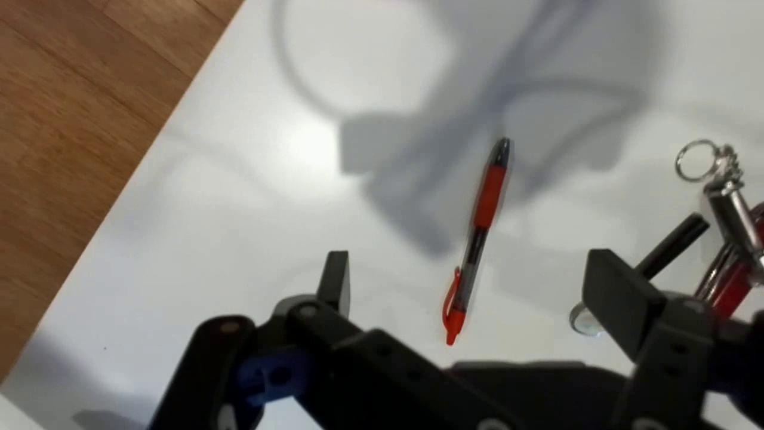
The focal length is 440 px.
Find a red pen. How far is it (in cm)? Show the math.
Pixel: (477, 242)
Edge pixels: (446, 341), (507, 138)
Apparent size = sqrt((507 - 446)^2 + (341 - 138)^2) = 212 px
Physical size: about 15.3 cm
Distance = focal length * physical size / apparent size = 440 * 15.3 / 212 = 31.8 cm
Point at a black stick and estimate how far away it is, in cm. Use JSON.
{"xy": [675, 242], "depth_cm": 30.3}
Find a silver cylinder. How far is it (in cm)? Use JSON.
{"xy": [731, 211], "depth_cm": 29.1}
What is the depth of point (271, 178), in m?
0.285
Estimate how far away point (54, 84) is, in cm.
99.5
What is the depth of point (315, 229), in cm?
29.7
